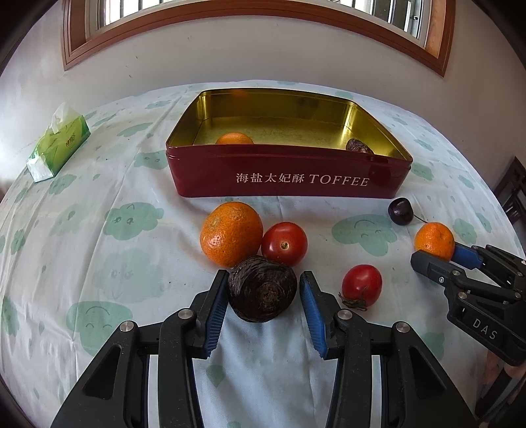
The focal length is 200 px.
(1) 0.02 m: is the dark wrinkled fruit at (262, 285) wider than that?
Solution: yes
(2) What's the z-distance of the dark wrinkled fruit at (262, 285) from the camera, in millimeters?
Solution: 101 mm
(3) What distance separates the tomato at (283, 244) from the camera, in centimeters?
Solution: 11.9 cm
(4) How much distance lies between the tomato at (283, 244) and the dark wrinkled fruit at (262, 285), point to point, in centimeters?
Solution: 3.0 cm
